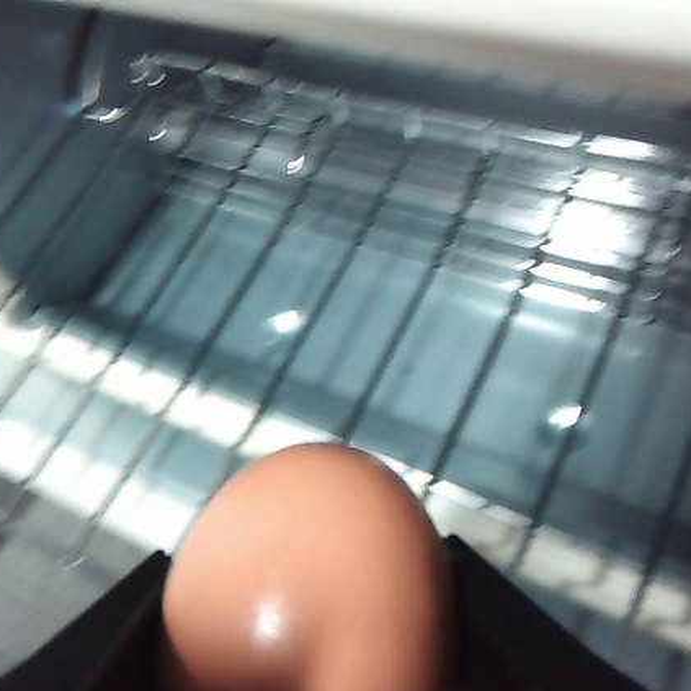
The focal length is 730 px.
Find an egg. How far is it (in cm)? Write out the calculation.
Pixel: (309, 597)
Edges: (164, 614), (451, 614)
Size in the image = 451 − 164 = 287 px
Actual size ≈ 3.7 cm
Distance = focal length × actual size / size in the image = 730 × 3.7 / 287 = 9.4 cm
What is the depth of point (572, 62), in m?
0.100
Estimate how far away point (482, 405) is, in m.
0.228
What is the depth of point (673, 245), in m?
0.235
